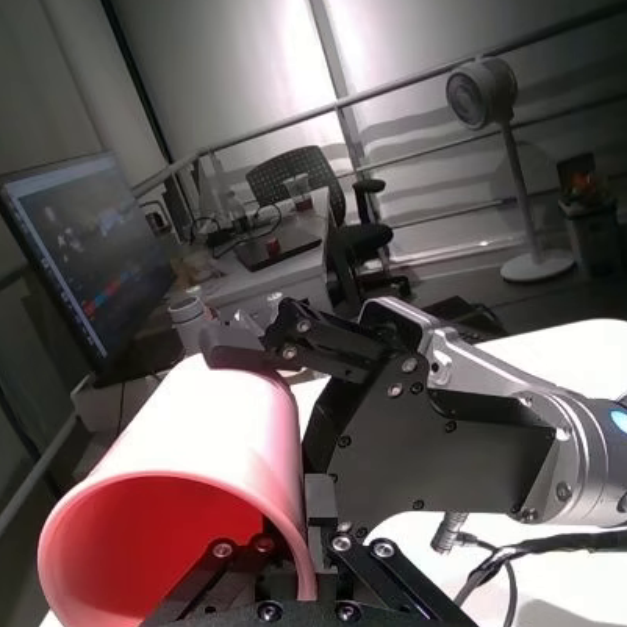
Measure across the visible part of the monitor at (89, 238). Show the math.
Physical span ≈ 36.7 cm
Edges: (46, 165), (141, 327)
Apparent span = √((141 − 46)² + (327 − 165)²) = 188 px
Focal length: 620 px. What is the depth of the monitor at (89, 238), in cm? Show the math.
Distance = focal length × physical span / apparent span = 620 × 36.7 / 188 = 121.0 cm
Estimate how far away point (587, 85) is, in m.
2.982
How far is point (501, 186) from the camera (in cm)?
331.2
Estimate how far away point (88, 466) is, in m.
1.230
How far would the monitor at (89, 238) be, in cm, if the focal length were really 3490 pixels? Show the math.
Distance = focal length × physical span / apparent span = 3490 × 36.7 / 188 = 681.3 cm
